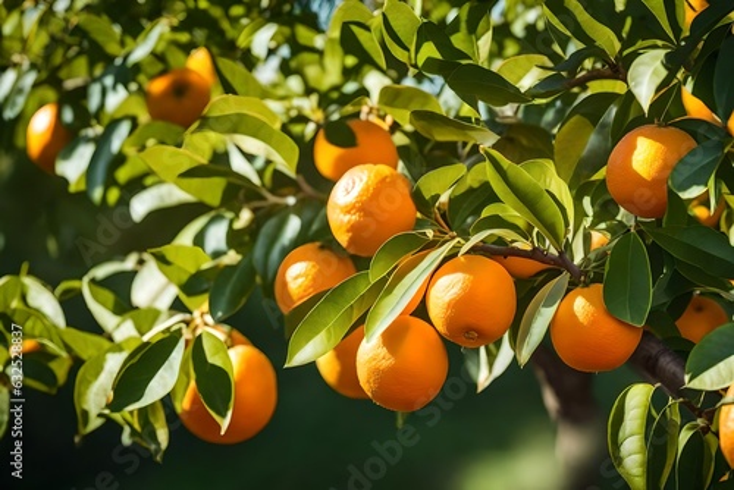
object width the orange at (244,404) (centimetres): 7.8
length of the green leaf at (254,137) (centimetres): 7.9
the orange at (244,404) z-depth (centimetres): 114.9
